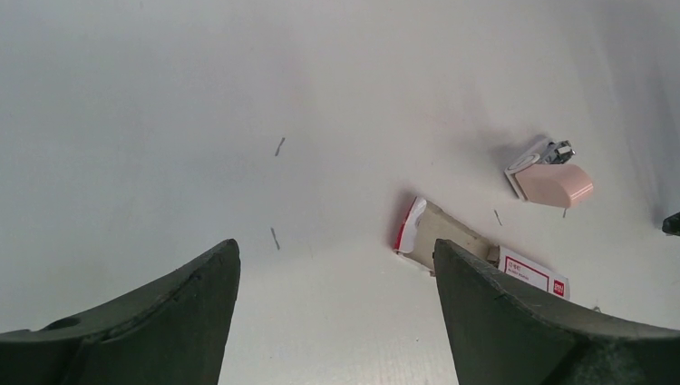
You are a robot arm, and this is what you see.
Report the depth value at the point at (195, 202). 207 mm.
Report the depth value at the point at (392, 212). 250 mm.
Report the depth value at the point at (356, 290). 232 mm.
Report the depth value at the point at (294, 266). 221 mm.
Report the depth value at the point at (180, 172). 207 mm.
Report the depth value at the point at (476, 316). 103 mm.
